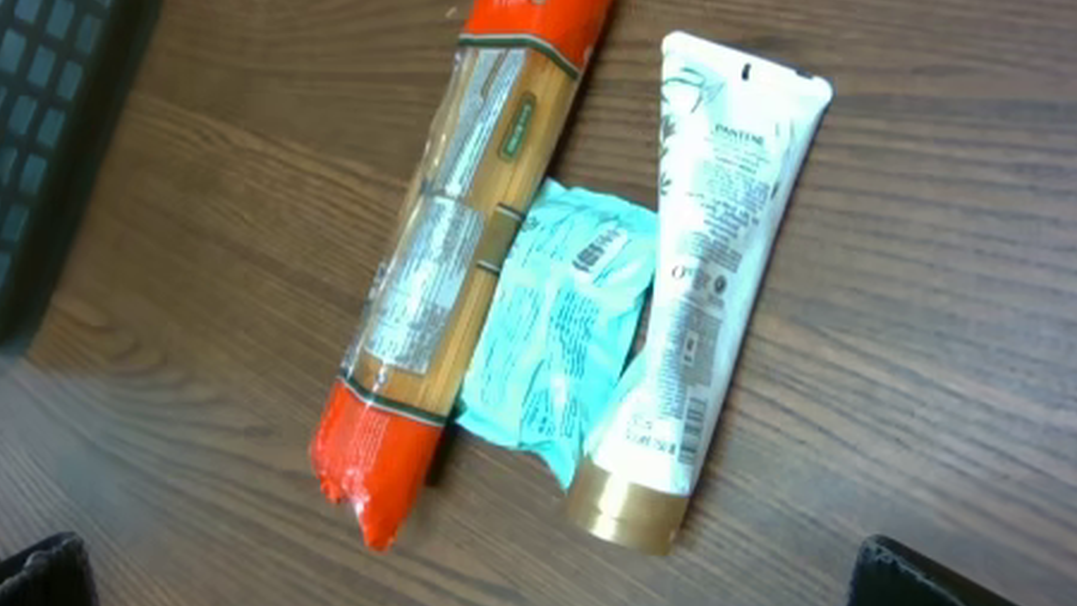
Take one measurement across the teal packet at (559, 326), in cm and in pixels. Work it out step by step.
Actual size ~ 12.5 cm
Edges: (518, 448), (605, 194)
Size in pixels = sqrt((605 - 518)**2 + (448 - 194)**2) = 268 px
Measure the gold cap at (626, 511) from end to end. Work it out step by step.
Actual size ~ 4.3 cm
Edges: (570, 489), (675, 530)
Size in pixels = sqrt((675 - 570)**2 + (530 - 489)**2) = 113 px
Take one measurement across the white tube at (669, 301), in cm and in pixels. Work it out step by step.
Actual size ~ 20.5 cm
Edges: (593, 531), (752, 56)
Size in pixels = sqrt((752 - 593)**2 + (531 - 56)**2) = 501 px
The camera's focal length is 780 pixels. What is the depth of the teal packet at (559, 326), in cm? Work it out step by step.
Depth = focal length * actual size / size in pixels = 780 * 12.5 / 268 = 36.4 cm
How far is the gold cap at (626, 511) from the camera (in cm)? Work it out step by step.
Depth = focal length * actual size / size in pixels = 780 * 4.3 / 113 = 29.7 cm
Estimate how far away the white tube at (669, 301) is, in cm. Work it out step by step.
Depth = focal length * actual size / size in pixels = 780 * 20.5 / 501 = 31.9 cm
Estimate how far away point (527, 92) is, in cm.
35.9
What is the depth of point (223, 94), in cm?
54.4
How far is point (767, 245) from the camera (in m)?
0.321
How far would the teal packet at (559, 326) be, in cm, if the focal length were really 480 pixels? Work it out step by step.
Depth = focal length * actual size / size in pixels = 480 * 12.5 / 268 = 22.4 cm
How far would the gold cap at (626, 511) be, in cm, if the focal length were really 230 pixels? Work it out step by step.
Depth = focal length * actual size / size in pixels = 230 * 4.3 / 113 = 8.8 cm
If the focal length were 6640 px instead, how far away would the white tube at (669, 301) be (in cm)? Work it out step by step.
Depth = focal length * actual size / size in pixels = 6640 * 20.5 / 501 = 271.7 cm
